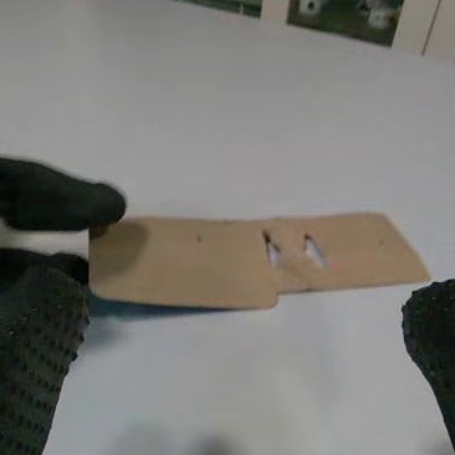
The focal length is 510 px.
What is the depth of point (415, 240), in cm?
25.5
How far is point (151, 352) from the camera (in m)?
0.187
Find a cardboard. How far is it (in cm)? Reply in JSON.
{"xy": [174, 262], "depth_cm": 22.3}
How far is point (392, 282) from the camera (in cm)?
22.8
